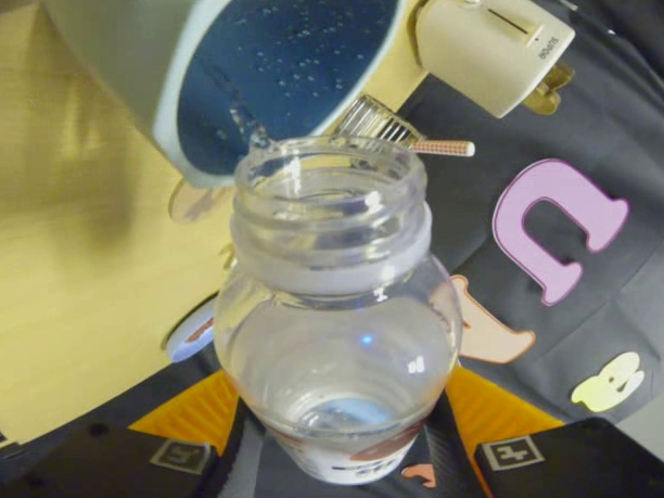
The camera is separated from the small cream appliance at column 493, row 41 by 27.6 cm.
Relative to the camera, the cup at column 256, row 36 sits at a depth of 9.4 cm.
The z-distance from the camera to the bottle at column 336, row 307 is 8.0 cm.
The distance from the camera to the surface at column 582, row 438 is 6.3 cm.
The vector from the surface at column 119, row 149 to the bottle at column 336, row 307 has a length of 18.9 cm.
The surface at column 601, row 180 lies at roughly 64.9 cm from the camera.
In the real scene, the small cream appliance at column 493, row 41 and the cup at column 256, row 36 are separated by 30.8 cm, point to point.
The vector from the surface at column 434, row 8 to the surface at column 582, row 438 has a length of 41.3 cm.
